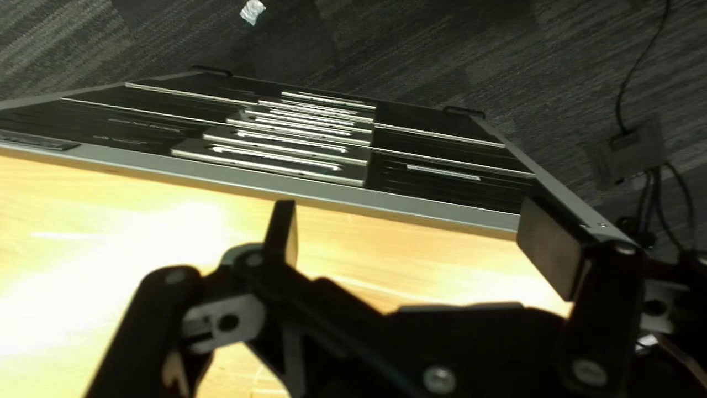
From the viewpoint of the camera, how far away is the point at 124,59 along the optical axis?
3.839 ft

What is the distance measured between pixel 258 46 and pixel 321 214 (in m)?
0.917

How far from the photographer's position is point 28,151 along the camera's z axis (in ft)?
1.232

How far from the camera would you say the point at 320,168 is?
45.7 cm

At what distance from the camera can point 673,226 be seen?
1223 mm

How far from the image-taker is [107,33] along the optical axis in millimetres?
1151

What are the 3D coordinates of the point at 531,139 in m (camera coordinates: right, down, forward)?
(0.505, -0.177, 1.164)

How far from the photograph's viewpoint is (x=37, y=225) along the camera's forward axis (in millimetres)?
403

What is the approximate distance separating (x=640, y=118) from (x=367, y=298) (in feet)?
3.676

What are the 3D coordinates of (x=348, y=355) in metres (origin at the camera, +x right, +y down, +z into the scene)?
(-0.001, 0.030, 0.080)

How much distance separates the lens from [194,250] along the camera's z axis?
39.0 centimetres

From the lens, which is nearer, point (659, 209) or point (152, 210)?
point (152, 210)

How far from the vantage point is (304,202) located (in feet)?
1.200

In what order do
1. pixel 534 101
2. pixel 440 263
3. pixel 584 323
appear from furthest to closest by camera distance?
pixel 534 101 → pixel 440 263 → pixel 584 323

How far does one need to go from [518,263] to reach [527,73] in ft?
2.974

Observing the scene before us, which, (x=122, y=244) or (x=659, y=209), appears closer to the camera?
(x=122, y=244)

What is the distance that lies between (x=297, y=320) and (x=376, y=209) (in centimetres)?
27.8

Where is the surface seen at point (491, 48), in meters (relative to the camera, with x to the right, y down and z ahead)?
(0.367, -0.409, 1.089)

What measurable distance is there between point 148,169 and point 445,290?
0.984ft

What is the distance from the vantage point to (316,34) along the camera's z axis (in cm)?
110.8

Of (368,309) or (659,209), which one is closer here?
(368,309)

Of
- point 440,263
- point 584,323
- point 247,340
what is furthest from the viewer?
point 440,263
